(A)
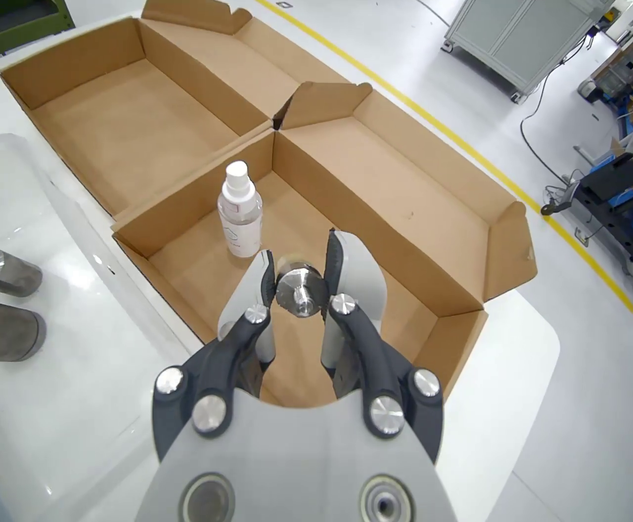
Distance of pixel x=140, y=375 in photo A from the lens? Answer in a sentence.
The range from the camera to pixel x=140, y=375 in photo A is 22.9 cm.
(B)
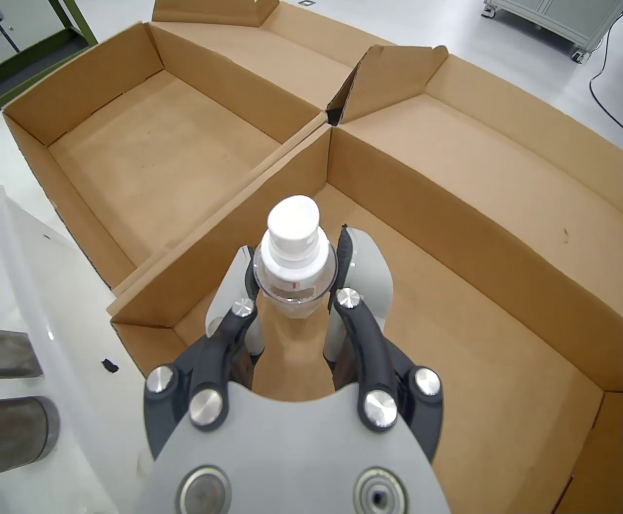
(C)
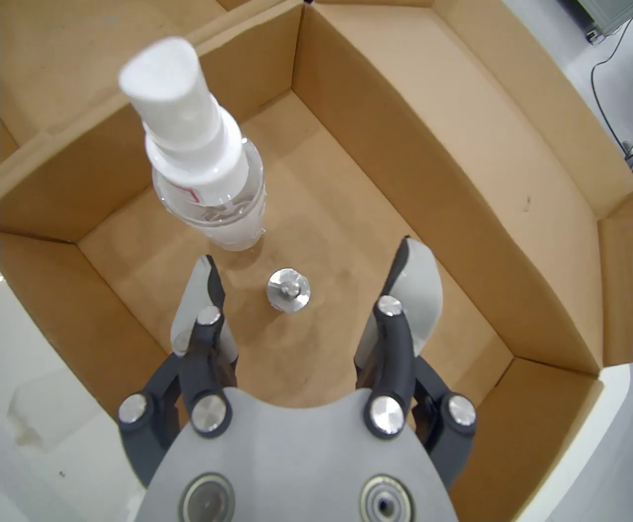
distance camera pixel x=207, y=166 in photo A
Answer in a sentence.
Along the camera's viewing axis, pixel x=207, y=166 in photo A is 25.4 cm out.
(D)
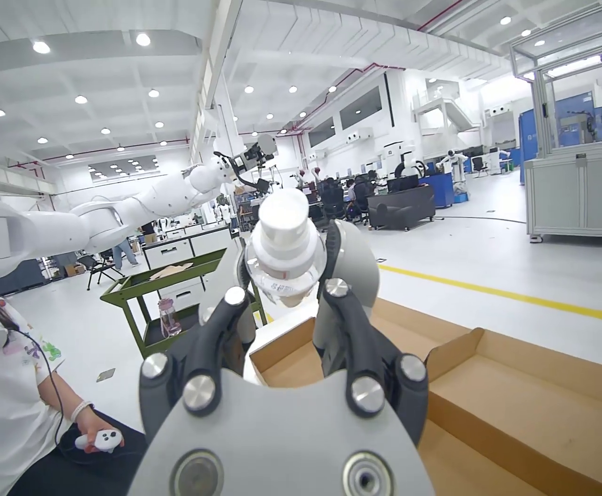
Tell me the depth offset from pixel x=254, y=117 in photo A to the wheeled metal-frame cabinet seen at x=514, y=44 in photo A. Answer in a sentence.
The wheeled metal-frame cabinet seen at x=514, y=44 in photo A is farther from the camera than pixel x=254, y=117 in photo A by 131.3 cm.
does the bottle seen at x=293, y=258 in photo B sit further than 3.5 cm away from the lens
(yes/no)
Yes
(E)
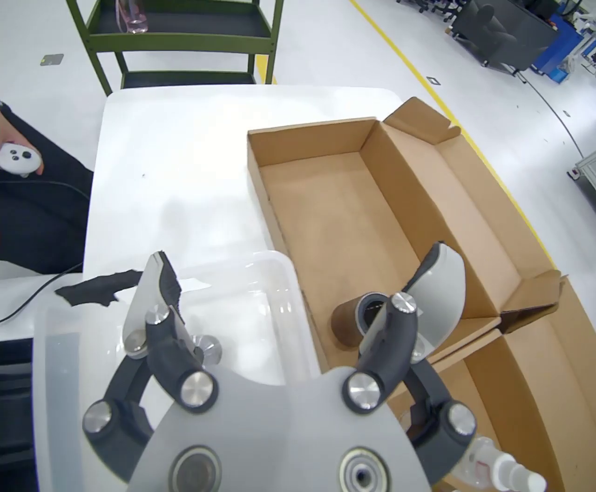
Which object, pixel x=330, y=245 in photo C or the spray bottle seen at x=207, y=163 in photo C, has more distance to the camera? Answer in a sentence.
Between pixel x=330, y=245 in photo C and the spray bottle seen at x=207, y=163 in photo C, the greater distance from the camera belongs to pixel x=330, y=245 in photo C.
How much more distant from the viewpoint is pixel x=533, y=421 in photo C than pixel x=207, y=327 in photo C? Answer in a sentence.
The depth gap between pixel x=207, y=327 in photo C and the farther pixel x=533, y=421 in photo C is 6.8 cm.
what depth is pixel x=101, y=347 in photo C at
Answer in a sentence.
Seen from the camera, pixel x=101, y=347 in photo C lies at a depth of 11.7 cm.
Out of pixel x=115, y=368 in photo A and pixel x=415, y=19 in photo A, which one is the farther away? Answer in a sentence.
As for pixel x=115, y=368 in photo A and pixel x=415, y=19 in photo A, the farther away is pixel x=415, y=19 in photo A.
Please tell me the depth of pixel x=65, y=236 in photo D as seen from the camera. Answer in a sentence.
Along the camera's viewing axis, pixel x=65, y=236 in photo D is 42.0 cm out.
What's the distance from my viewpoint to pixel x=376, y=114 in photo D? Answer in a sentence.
Along the camera's viewing axis, pixel x=376, y=114 in photo D is 569.5 cm out.
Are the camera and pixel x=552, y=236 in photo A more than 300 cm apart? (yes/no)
No
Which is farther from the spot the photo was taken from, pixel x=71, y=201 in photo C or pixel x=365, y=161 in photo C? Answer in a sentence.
Between pixel x=365, y=161 in photo C and pixel x=71, y=201 in photo C, the one that lies farther from the camera is pixel x=365, y=161 in photo C.
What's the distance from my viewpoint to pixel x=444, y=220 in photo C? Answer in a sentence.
Pixel x=444, y=220 in photo C appears at a camera distance of 16.7 cm.
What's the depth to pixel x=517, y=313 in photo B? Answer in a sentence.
The image puts pixel x=517, y=313 in photo B at a depth of 17.9 cm.
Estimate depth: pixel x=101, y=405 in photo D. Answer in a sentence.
The distance between the lens and pixel x=101, y=405 in photo D is 148.2 cm.
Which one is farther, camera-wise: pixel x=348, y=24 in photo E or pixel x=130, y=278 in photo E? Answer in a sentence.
Of pixel x=348, y=24 in photo E and pixel x=130, y=278 in photo E, the one farther from the camera is pixel x=348, y=24 in photo E.
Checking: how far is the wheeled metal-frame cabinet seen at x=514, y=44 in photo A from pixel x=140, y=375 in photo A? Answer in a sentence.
The Euclidean distance from the wheeled metal-frame cabinet seen at x=514, y=44 in photo A to pixel x=140, y=375 in photo A measures 285.0 cm.
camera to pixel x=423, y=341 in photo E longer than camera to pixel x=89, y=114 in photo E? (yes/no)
No
